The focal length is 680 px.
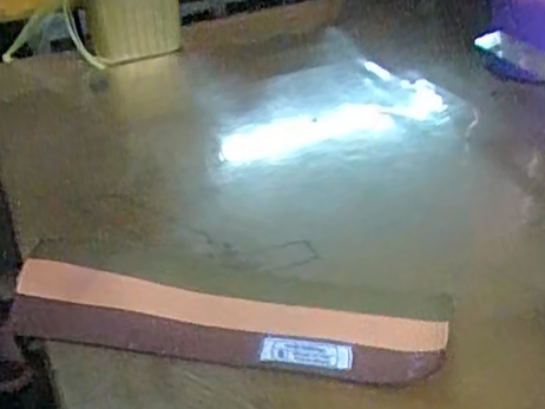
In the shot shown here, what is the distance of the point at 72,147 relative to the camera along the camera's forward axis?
2.859ft

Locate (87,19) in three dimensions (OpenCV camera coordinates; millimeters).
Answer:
(-200, -201, 743)

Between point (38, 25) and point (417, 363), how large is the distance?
0.55 meters

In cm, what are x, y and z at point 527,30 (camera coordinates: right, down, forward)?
(24.7, -16.9, 66.3)

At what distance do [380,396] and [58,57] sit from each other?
1.897 ft

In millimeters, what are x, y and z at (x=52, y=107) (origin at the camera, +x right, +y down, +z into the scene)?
(-263, -115, 817)

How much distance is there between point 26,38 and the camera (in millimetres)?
749

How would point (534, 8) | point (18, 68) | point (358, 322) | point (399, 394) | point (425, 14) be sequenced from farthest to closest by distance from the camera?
point (425, 14)
point (18, 68)
point (534, 8)
point (358, 322)
point (399, 394)

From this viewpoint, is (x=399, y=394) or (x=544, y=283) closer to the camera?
(x=399, y=394)

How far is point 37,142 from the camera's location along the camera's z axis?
0.85 metres

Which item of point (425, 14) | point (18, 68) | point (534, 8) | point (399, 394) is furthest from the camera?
point (425, 14)

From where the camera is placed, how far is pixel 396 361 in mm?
415

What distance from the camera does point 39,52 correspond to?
779 mm

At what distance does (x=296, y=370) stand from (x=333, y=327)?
0.04 m

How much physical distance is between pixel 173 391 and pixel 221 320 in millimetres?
60

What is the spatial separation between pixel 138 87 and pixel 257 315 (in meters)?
0.45

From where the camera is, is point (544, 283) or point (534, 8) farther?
point (534, 8)

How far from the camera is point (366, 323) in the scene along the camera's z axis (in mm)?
441

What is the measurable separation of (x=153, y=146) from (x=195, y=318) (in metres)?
0.40

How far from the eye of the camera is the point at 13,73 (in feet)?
2.55

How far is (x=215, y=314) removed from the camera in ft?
1.50

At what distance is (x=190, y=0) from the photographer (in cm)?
86.0

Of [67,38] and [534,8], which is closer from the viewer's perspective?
[534,8]
